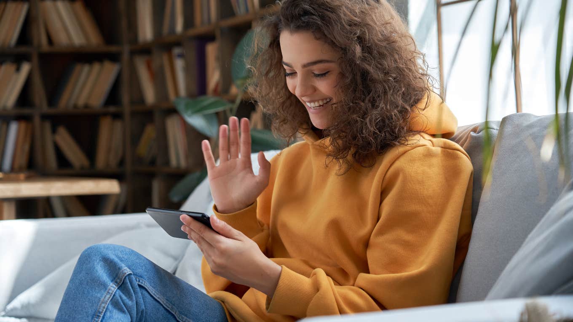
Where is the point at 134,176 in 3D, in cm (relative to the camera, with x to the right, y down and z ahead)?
(-100, 11, 364)

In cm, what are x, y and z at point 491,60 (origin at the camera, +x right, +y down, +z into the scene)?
(14, -7, 39)

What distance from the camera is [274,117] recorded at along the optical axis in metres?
1.43

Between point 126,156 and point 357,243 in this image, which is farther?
point 126,156

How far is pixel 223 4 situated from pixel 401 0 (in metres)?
1.10

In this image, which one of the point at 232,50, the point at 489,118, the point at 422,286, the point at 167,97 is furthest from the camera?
the point at 167,97

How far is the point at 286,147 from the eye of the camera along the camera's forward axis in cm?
140

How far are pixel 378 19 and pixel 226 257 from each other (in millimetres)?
572

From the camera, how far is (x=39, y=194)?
2.26 meters

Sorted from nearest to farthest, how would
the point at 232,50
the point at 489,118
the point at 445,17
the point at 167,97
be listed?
1. the point at 489,118
2. the point at 445,17
3. the point at 232,50
4. the point at 167,97

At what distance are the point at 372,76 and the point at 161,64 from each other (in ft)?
8.24

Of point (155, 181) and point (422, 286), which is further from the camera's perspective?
point (155, 181)

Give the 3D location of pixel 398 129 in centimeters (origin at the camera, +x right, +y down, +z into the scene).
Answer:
(22, -6, 107)

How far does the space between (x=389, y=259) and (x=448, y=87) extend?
46.2 inches

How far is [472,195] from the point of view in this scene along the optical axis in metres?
1.04

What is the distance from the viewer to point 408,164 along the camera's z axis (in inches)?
40.0

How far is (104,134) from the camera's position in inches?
143

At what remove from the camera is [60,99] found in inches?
140

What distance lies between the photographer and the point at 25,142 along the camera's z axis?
11.4 ft

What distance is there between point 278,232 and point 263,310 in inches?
7.5

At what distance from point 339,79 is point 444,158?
10.2 inches

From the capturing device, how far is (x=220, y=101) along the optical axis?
2.49 metres

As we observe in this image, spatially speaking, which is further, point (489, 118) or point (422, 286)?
point (422, 286)
